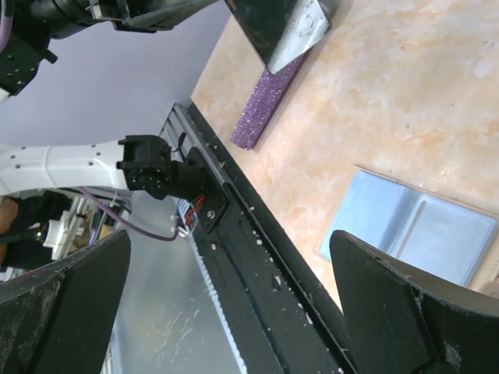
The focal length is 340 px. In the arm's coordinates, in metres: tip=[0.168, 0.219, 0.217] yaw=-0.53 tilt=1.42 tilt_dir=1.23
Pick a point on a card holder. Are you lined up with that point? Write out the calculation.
Card holder: pixel (415, 234)
Where the gripper would land if it went straight down: (437, 287)
Offset right in the image: about -0.003 m
Offset up in the image: about 0.045 m
Image right, in the arm's axes = (cos(yaw), sin(yaw)) = (cos(-0.53), sin(-0.53)) = (0.863, -0.506)
Image up, in the arm's axes = (-sin(yaw), cos(yaw)) = (0.506, 0.863)
Move = offset right * image right + offset up * image up = -0.003 * (0.863, -0.506) + 0.045 * (0.506, 0.863) = (0.020, 0.040) m
Target = tip + move = (0.168, 0.219) + (0.020, 0.040) = (0.188, 0.259) m
Length of the move = sqrt(0.020^2 + 0.040^2) = 0.045 m
Lined up (within 0.02 m)? 0.045 >= 0.02, so no
